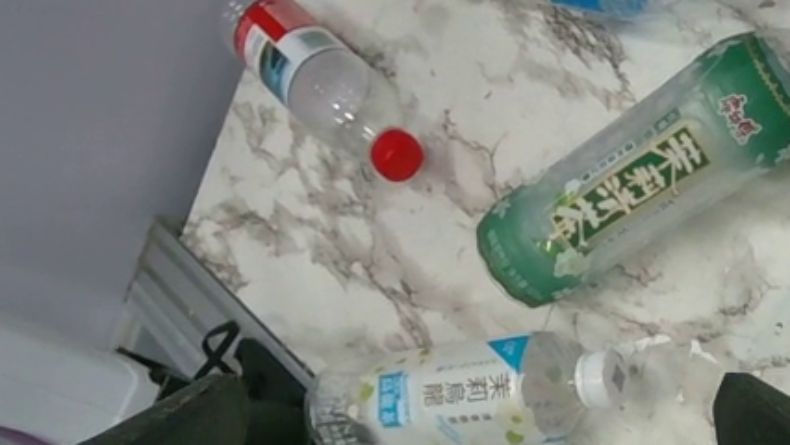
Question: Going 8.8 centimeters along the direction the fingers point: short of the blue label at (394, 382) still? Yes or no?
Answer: yes

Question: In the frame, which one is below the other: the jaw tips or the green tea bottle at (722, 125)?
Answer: the jaw tips

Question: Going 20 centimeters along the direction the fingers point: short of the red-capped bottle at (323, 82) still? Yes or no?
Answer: yes

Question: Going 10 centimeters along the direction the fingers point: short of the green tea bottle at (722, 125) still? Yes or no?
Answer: yes

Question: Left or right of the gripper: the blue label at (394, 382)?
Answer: left

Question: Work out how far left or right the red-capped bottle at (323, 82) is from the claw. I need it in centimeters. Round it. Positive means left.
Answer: 12

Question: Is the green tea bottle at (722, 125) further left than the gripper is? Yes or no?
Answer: no

